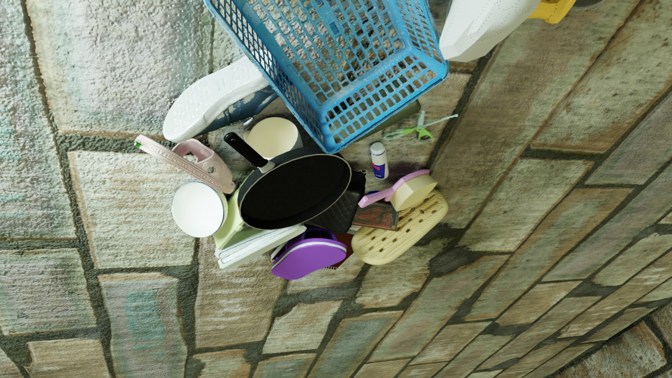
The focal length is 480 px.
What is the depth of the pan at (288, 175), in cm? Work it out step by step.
Edges: (224, 136), (349, 184)
Actual size parallel to the image plane ≈ 23.8 cm
Size in the image = sqrt((349 - 224)^2 + (184 - 136)^2) = 134 px
Distance = focal length * actual size / size in the image = 480 * 23.8 / 134 = 85.3 cm
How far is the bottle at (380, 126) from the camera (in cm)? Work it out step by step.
Edges: (335, 140), (418, 101)
Actual size parallel to the image plane ≈ 17.5 cm
Size in the image = sqrt((418 - 335)^2 + (140 - 101)^2) = 92 px
Distance = focal length * actual size / size in the image = 480 * 17.5 / 92 = 91.3 cm
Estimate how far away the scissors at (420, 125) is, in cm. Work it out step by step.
Edges: (382, 137), (458, 115)
Actual size parallel to the image plane ≈ 15.8 cm
Size in the image = sqrt((458 - 382)^2 + (137 - 115)^2) = 79 px
Distance = focal length * actual size / size in the image = 480 * 15.8 / 79 = 96.0 cm
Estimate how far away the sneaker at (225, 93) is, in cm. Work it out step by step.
Edges: (163, 135), (267, 81)
Actual size parallel to the image plane ≈ 19.9 cm
Size in the image = sqrt((267 - 163)^2 + (135 - 81)^2) = 117 px
Distance = focal length * actual size / size in the image = 480 * 19.9 / 117 = 81.6 cm
